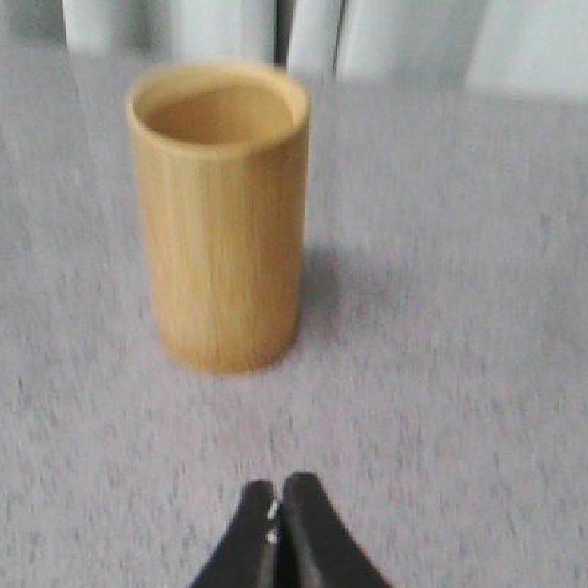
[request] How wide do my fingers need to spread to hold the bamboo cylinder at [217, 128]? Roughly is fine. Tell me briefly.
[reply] The real width of the bamboo cylinder at [217, 128] is roughly 7cm.
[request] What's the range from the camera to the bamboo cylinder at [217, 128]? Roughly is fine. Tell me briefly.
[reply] Along the camera's viewing axis, the bamboo cylinder at [217, 128] is 35cm out.
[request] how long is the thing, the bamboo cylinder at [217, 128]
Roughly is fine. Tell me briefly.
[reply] The estimate for the length of the bamboo cylinder at [217, 128] is 15cm.
